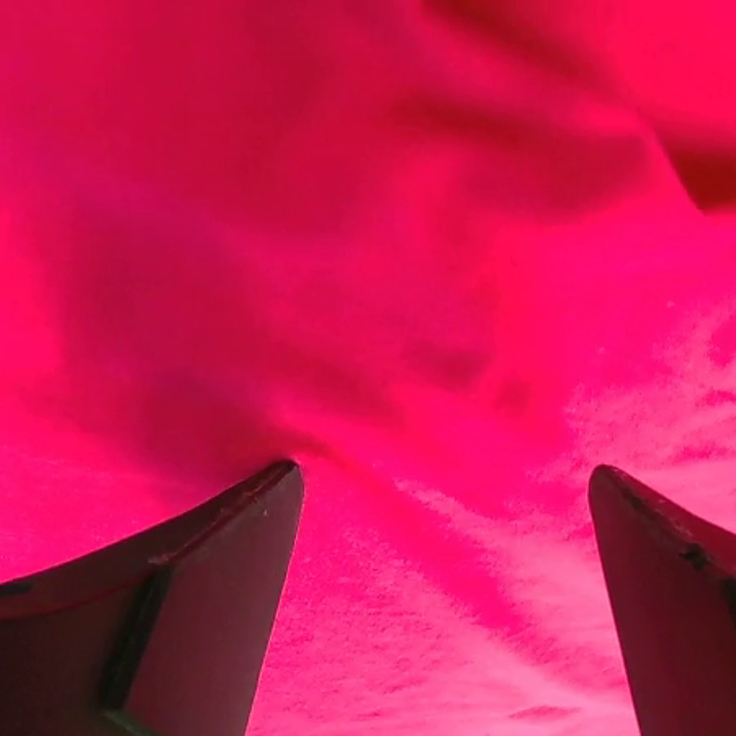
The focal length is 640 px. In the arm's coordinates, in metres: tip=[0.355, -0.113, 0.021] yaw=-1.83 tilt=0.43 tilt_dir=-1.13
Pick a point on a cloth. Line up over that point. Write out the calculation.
Cloth: at (445, 475)
Where the gripper would land: (424, 452)
Error right in the picture ≈ 0.005 m
Error up in the picture ≈ -0.009 m
Picture right, in the arm's axes = (cos(yaw), sin(yaw)) = (cos(-1.83), sin(-1.83)) = (-0.256, -0.967)
Picture up, in the arm's axes = (-sin(yaw), cos(yaw)) = (0.967, -0.256)
Move = error right * picture right + error up * picture up = 0.005 * (-0.256, -0.967) + (-0.009) * (0.967, -0.256) = (-0.010, -0.003) m
New position = tip + move = (0.355, -0.113) + (-0.010, -0.003) = (0.345, -0.116) m
Distance to move = sqrt((-0.010)^2 + (-0.003)^2) = 0.010 m
Lined up before the move (within 0.02 m)? 0.010 < 0.02, so yes
